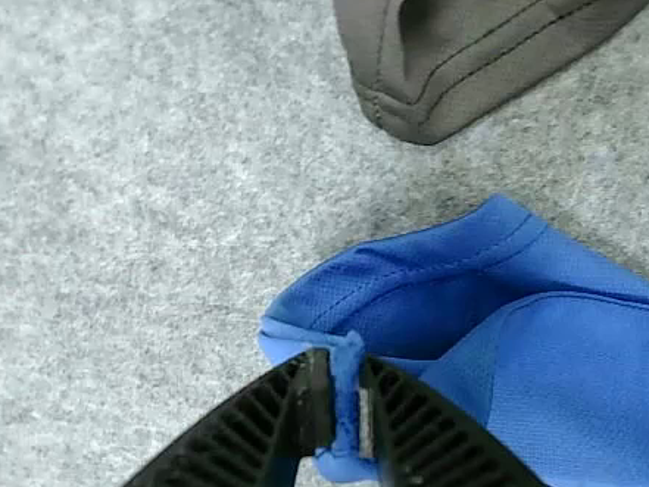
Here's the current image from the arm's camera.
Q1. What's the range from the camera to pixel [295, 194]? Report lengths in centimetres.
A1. Close to 18.9 centimetres.

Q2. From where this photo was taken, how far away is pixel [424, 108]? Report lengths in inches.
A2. Somewhere near 6.5 inches.

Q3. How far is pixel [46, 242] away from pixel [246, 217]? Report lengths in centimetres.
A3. 5.8 centimetres or so.

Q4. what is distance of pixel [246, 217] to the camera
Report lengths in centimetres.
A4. It's about 19.2 centimetres away.

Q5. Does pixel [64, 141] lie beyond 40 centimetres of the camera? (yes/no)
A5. no

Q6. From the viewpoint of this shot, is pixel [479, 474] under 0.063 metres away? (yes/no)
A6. no

